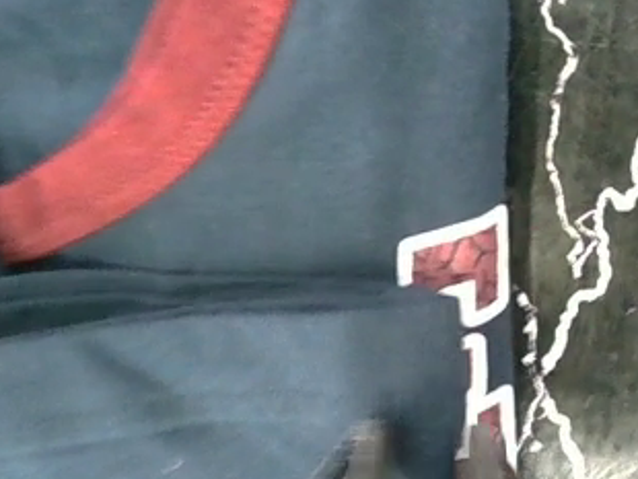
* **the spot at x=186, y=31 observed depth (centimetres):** 15.5
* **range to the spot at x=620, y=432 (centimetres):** 15.0
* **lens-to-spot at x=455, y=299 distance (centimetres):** 14.4
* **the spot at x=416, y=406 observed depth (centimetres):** 14.6
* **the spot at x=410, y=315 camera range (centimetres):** 14.4
